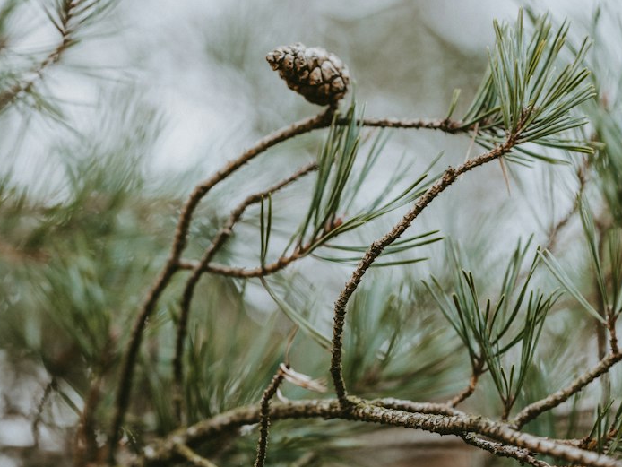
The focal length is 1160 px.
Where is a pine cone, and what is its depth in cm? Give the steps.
Position in the image: (310, 73)
Edges: (269, 51), (345, 90)
Span in the image = √((345 - 269)² + (90 - 51)²) = 85 px
Real span ≈ 4.0 cm
Depth = focal length × real span / span in the image = 1160 × 4.0 / 85 = 54.6 cm
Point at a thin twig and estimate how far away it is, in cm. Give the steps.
Position in the image: (384, 245)
Edges: (331, 374), (508, 137)
Span in the image = √((508 - 331)² + (374 - 137)²) = 296 px
Real span ≈ 12.6 cm
Depth = focal length × real span / span in the image = 1160 × 12.6 / 296 = 49.4 cm
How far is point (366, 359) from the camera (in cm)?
76.0
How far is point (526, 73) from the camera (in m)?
0.55
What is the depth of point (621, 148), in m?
0.69
